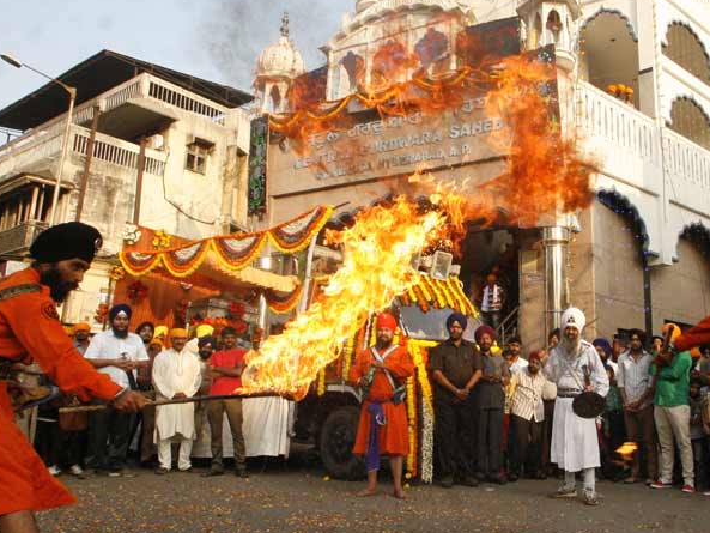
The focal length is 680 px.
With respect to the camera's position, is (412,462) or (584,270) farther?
(584,270)

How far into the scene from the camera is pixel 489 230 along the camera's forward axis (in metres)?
17.6

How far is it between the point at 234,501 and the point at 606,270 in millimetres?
12560

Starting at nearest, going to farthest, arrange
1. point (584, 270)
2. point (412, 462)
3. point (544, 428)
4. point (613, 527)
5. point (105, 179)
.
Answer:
1. point (613, 527)
2. point (412, 462)
3. point (544, 428)
4. point (584, 270)
5. point (105, 179)

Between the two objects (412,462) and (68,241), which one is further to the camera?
(412,462)

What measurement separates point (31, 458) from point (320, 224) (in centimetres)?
764

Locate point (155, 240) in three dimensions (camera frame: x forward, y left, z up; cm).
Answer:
(1697, 494, 64)

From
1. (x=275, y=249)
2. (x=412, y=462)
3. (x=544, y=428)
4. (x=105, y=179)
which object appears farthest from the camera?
(x=105, y=179)

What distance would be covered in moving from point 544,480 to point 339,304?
3.61 m

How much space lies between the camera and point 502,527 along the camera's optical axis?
17.6ft

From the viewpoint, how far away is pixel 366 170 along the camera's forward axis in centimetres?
1897

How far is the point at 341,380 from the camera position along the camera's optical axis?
8.64 m

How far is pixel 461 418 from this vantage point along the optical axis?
27.8ft

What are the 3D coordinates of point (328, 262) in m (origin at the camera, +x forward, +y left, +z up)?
(10.98, 0.42, 0.05)

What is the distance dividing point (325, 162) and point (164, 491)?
46.1 ft

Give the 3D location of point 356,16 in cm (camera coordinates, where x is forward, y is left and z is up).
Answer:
(2493, -6, 911)

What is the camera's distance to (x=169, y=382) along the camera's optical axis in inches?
359

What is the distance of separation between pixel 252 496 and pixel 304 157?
15119 mm

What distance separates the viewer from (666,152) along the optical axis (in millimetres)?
19080

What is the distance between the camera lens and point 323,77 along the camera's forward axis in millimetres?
23917

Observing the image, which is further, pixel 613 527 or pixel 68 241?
pixel 613 527

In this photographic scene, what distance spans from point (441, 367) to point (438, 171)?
1000 cm

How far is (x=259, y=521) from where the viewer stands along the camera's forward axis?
5.48m
